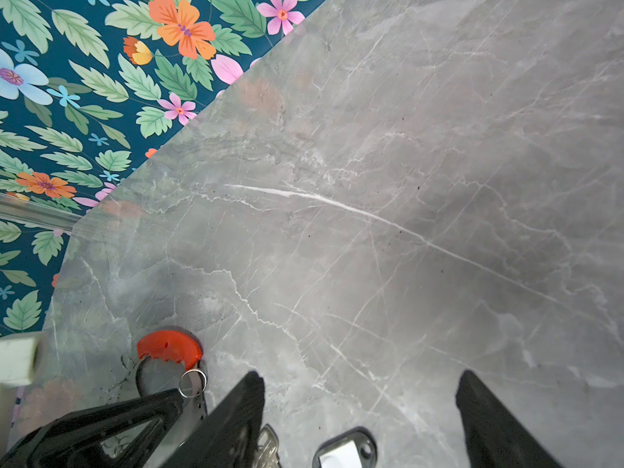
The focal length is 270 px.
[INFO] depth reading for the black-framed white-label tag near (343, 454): 171 millimetres
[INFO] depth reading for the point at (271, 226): 281 millimetres
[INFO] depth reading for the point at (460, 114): 181 millimetres
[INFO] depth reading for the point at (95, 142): 586 millimetres
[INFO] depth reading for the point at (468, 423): 79 millimetres
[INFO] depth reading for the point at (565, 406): 109 millimetres
